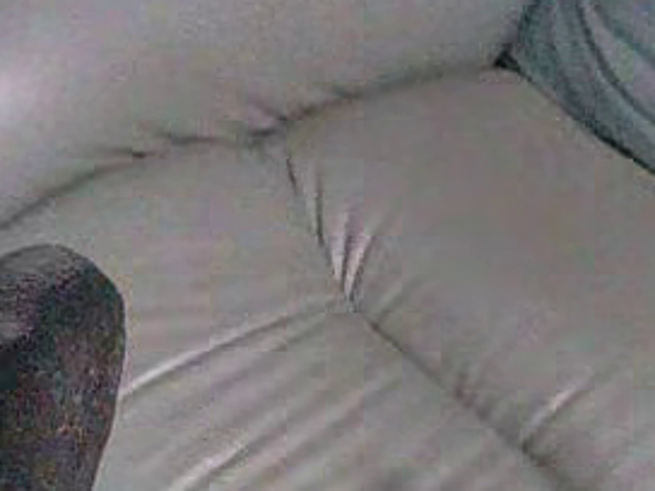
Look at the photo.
<question>How far away from the viewer does the point at (326, 253) sit (cm)?</question>
<answer>Its depth is about 63.9 centimeters.</answer>
<question>Is the point at (639, 222) further away from the camera than the point at (210, 391)?</question>
<answer>yes</answer>
<question>Now determine: the point at (538, 196) or the point at (478, 480), which is farther from the camera?</question>
<answer>The point at (538, 196) is further away.</answer>
<question>What is the depth value of the point at (540, 299) (cm)?</question>
<answer>That's 60.7 centimeters.</answer>
<question>What's the range from the camera to the point at (232, 78) (cm)?</question>
<answer>Depth: 67.1 centimeters.</answer>
